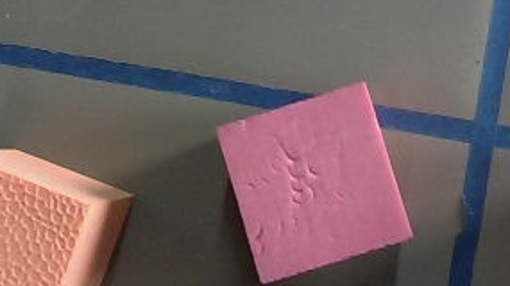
Question: Tell me how wide the crimson cube is. Measure in mm. Answer in JSON.
Answer: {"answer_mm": 59}

Question: From this vantage point, how far off is the crimson cube (mm)? Answer in JSON.
Answer: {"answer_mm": 310}

